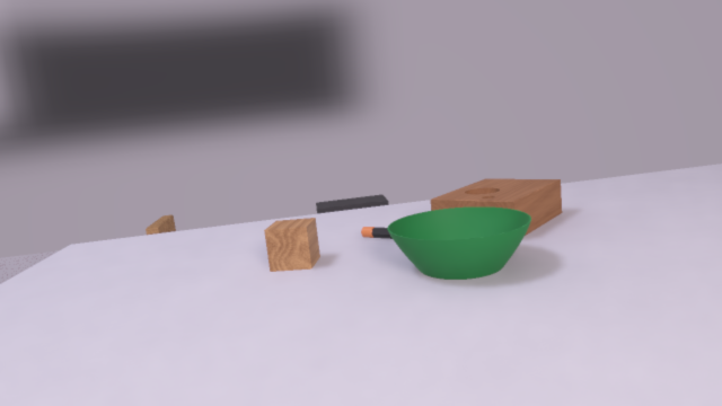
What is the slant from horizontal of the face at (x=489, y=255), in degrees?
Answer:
about 58 degrees
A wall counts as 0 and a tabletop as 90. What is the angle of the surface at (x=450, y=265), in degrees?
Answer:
about 34 degrees
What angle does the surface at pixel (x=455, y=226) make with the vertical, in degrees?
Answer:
about 31 degrees
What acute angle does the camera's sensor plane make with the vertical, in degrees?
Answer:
about 10 degrees
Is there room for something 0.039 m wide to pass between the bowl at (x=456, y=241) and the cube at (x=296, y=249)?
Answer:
yes
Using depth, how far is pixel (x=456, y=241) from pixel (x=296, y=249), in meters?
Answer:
about 0.146 m
